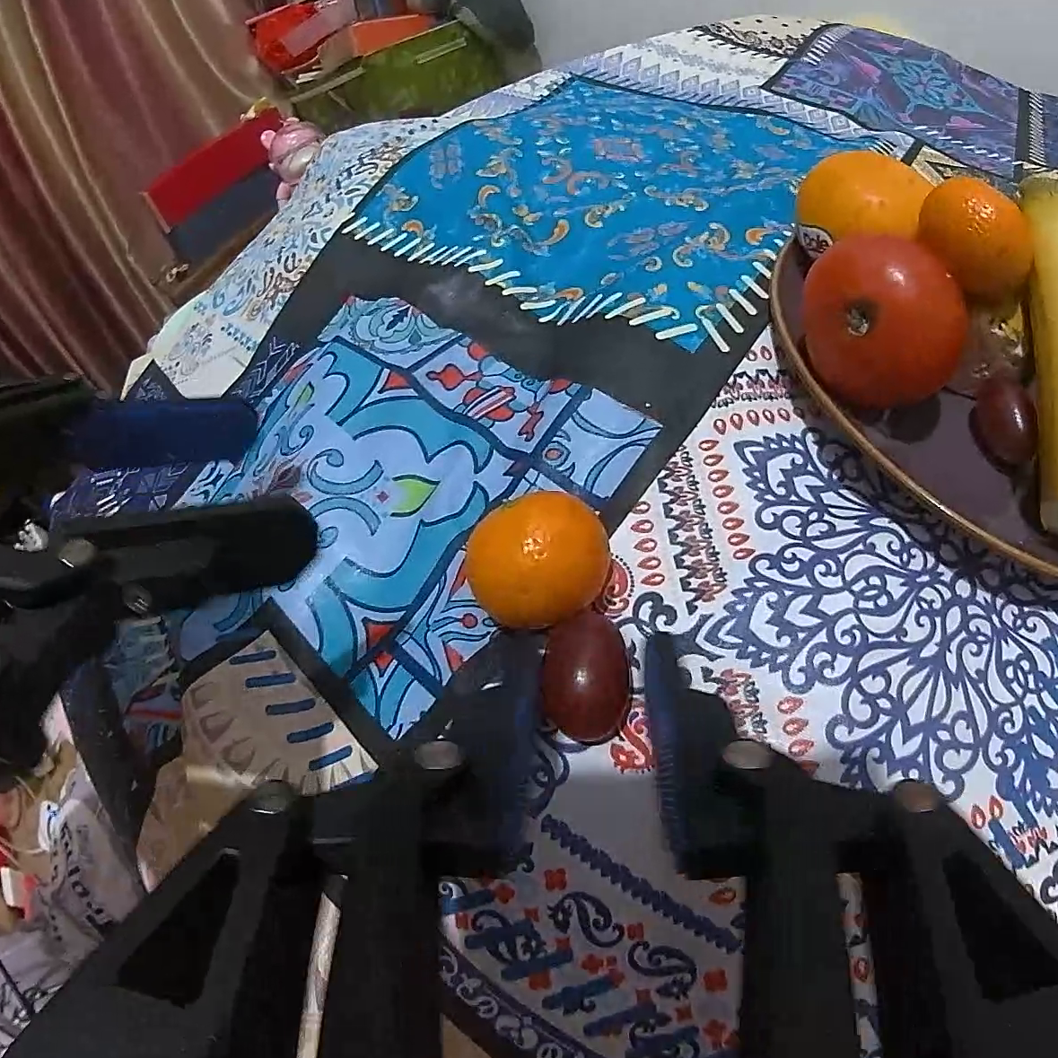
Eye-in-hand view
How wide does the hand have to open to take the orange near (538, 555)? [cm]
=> 3.3 cm
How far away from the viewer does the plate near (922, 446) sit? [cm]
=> 13.7 cm
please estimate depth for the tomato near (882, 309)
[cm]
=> 11.5 cm
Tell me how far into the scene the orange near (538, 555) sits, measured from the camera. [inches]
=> 4.6 in
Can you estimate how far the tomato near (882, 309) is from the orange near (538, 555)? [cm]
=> 10.1 cm
